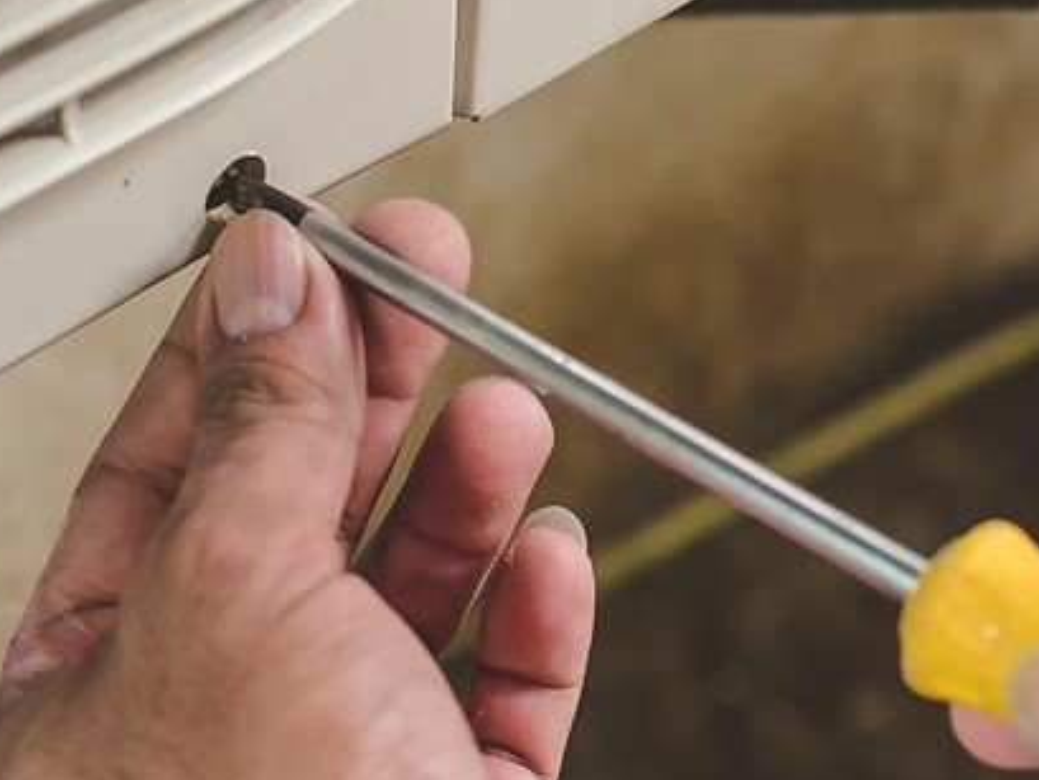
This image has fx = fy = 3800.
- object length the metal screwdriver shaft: 12 cm.
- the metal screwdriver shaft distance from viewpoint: 59 cm.
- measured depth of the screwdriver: 55 cm.
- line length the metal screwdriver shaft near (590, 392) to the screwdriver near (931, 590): 7 cm.
